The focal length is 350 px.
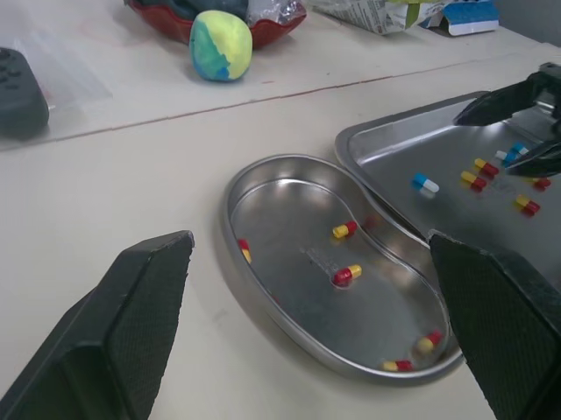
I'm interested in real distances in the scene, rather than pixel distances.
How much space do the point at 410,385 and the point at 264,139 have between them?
8.84 inches

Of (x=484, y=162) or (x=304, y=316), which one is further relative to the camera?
(x=484, y=162)

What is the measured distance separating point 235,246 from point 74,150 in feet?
0.540

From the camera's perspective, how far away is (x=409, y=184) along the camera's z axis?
0.996ft

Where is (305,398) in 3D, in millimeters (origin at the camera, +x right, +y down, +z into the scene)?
(11, 89, 163)

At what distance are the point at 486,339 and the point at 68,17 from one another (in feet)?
1.835

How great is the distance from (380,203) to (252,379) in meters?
0.147

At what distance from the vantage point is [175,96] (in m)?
0.341

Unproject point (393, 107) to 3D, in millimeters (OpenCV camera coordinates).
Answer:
(128, -122, 399)

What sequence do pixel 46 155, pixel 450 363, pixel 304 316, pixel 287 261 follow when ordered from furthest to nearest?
pixel 46 155
pixel 287 261
pixel 304 316
pixel 450 363

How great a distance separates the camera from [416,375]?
0.526 ft

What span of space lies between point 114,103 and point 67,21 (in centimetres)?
21.4

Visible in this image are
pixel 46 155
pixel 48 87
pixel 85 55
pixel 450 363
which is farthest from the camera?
pixel 85 55

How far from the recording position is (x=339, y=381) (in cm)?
17.2

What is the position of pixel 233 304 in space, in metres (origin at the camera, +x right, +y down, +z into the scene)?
(-0.027, 0.052, 0.193)

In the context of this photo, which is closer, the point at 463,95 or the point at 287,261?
the point at 287,261

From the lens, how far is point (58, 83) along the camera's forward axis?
1.070ft

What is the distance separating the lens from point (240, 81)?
383mm

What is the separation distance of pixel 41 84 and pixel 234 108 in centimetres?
18.2

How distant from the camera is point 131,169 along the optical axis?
259mm

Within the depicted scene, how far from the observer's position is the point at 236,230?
0.758 feet

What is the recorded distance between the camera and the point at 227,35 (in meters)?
0.335

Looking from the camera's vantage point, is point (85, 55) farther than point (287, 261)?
Yes
